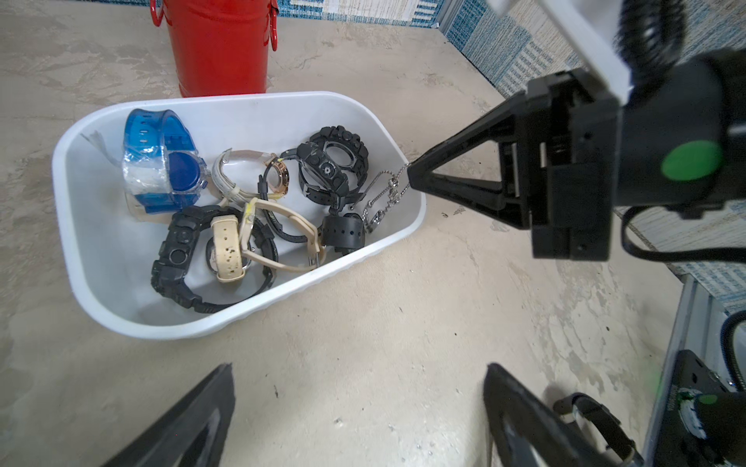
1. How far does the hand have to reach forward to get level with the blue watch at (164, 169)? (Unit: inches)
About 3.6 in.
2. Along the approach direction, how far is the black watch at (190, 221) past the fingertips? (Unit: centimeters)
About 8.9 cm.
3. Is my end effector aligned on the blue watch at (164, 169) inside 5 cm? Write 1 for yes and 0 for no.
0
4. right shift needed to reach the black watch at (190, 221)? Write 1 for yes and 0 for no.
0
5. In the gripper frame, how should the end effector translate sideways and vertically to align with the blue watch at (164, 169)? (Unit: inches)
4.6 in left, 1.8 in up.
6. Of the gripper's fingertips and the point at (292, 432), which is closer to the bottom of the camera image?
The point at (292, 432).
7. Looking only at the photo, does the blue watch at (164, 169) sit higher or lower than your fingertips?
Higher.
